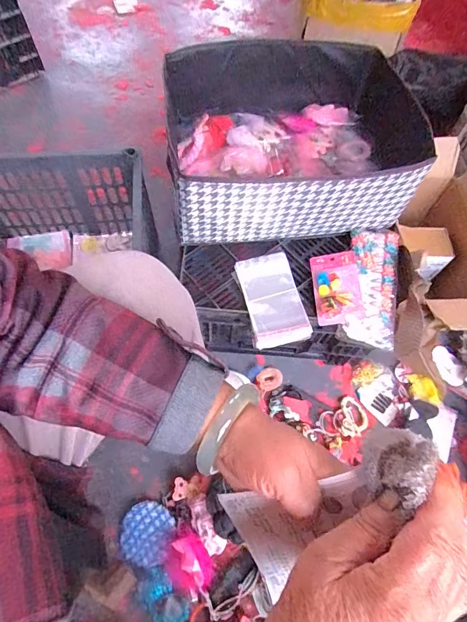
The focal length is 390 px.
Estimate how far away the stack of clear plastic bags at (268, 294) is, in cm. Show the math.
Edges: (261, 256), (285, 344)
Actual size ~ 16.0 cm
Size in pixels = sqrt((285 - 261)**2 + (344 - 256)**2) = 91 px
Depth = focal length * actual size / size in pixels = 390 * 16.0 / 91 = 68.6 cm
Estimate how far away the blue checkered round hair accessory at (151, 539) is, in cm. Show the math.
Edges: (147, 500), (147, 569)
Actual size ~ 12.0 cm
Size in pixels = 569 - 500 = 69 px
Depth = focal length * actual size / size in pixels = 390 * 12.0 / 69 = 67.8 cm
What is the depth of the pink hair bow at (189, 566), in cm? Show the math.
Edges: (189, 530), (189, 593)
Actual size ~ 10.0 cm
Size in pixels = 593 - 530 = 63 px
Depth = focal length * actual size / size in pixels = 390 * 10.0 / 63 = 61.9 cm
